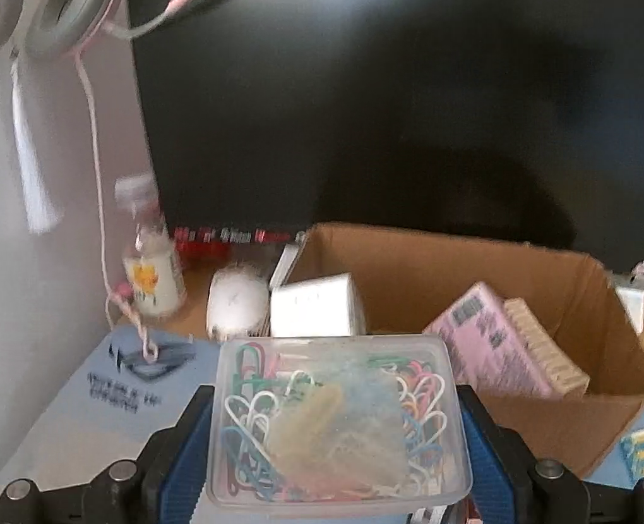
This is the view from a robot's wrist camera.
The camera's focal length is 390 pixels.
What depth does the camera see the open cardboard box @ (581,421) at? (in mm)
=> 154
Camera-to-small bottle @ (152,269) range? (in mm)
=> 337
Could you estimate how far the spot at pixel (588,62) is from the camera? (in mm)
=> 197
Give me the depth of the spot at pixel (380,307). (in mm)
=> 334
